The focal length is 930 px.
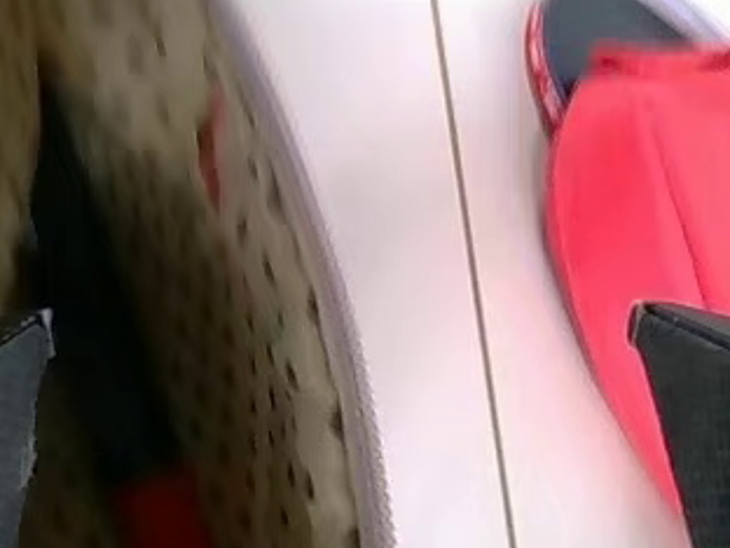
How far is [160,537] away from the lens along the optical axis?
171 millimetres

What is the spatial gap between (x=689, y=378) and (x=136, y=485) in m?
0.112

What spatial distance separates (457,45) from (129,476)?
251 millimetres

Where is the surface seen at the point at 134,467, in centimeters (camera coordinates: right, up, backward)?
(-4.3, -3.6, -17.2)

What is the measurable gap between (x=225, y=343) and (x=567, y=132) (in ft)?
0.740

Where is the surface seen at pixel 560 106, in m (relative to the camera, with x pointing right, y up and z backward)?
(0.075, 0.065, -0.361)

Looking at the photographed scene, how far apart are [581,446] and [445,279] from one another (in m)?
0.074

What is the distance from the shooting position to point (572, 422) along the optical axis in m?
0.323

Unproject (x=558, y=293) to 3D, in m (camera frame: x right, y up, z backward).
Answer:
(0.071, -0.007, -0.346)

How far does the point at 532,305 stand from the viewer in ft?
1.101

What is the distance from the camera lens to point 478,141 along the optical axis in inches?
13.96

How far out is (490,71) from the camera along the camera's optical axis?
1.241ft

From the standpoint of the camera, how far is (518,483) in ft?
0.972

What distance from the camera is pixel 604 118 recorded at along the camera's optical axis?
330 mm

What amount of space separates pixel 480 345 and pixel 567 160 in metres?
0.078

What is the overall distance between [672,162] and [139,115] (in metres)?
0.232

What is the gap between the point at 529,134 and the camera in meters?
0.377

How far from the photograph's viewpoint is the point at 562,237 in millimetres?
340
